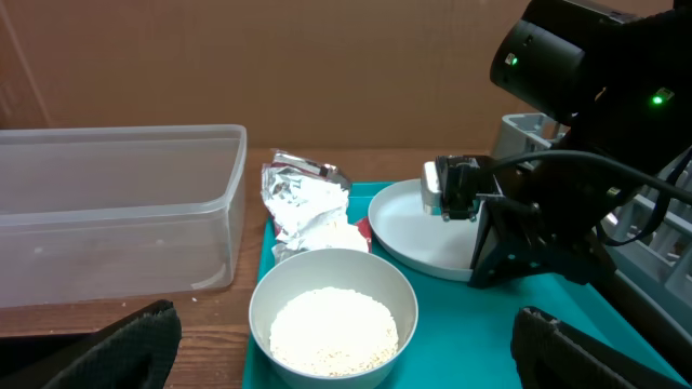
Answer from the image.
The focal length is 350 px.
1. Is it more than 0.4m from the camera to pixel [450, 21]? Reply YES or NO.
YES
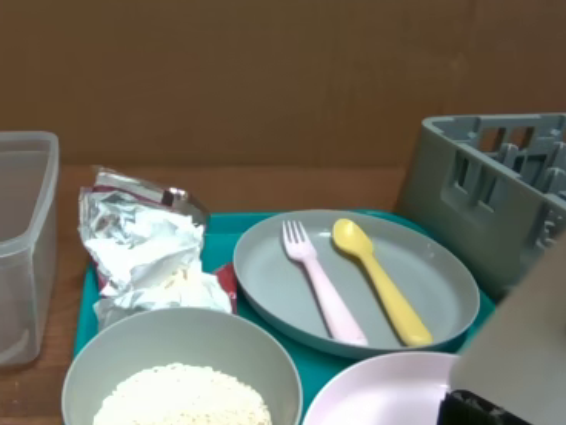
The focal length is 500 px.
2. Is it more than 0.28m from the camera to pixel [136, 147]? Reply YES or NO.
YES
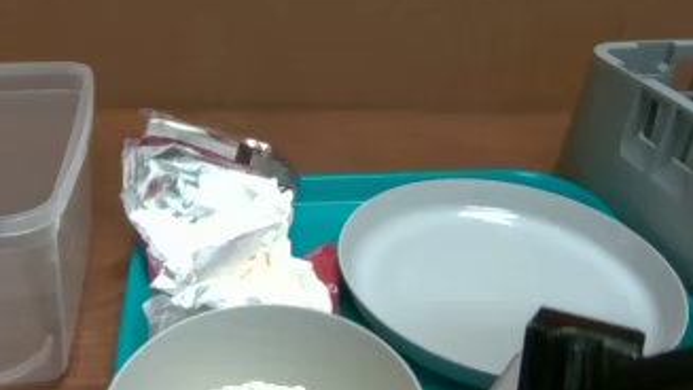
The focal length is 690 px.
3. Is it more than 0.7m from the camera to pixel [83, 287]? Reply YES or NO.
NO
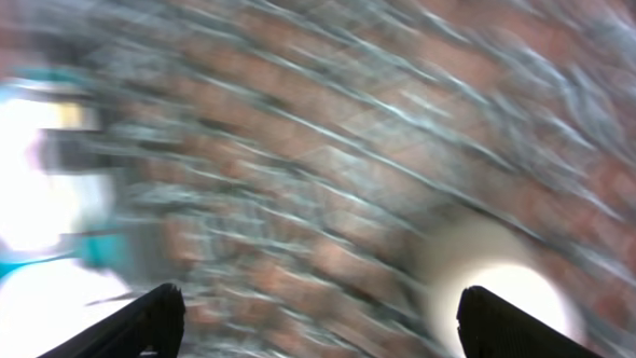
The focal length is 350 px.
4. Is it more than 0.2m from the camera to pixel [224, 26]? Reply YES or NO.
YES
